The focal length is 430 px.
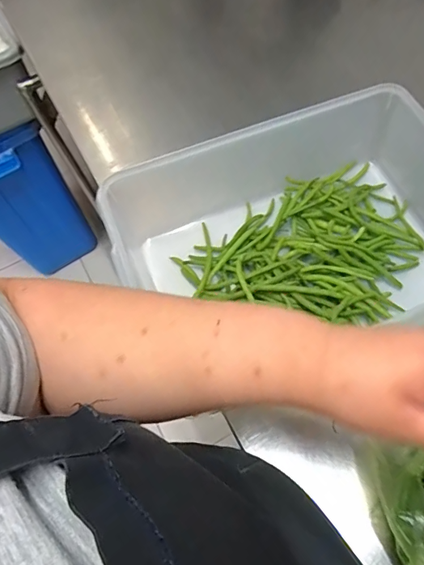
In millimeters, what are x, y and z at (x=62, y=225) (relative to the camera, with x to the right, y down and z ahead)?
(-426, -157, 1316)

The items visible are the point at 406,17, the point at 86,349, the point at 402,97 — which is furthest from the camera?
the point at 406,17

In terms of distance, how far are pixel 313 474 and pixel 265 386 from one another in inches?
10.02

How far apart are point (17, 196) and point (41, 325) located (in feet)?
3.046

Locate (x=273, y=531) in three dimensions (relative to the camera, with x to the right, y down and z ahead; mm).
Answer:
(33, 130, 214)

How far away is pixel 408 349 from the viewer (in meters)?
0.229

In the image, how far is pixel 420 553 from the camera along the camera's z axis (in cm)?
29.9

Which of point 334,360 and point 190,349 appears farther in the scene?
point 190,349

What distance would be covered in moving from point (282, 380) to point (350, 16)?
0.919 m

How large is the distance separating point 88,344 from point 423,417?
21.2cm

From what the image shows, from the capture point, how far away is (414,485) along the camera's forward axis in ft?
1.010

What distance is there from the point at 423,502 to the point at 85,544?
0.267 m

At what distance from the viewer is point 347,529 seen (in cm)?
38.5

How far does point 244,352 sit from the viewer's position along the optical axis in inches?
10.69

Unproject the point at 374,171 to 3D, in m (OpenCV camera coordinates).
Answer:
(0.212, -0.140, 0.545)

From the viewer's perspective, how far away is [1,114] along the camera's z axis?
0.992 meters

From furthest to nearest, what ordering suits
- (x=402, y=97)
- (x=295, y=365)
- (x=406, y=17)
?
(x=406, y=17), (x=402, y=97), (x=295, y=365)

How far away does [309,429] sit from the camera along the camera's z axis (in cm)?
48.4

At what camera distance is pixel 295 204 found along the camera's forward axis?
20.51 inches

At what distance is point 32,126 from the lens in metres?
1.077

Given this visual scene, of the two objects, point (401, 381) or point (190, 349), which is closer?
point (401, 381)

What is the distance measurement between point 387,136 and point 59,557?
53.0 centimetres
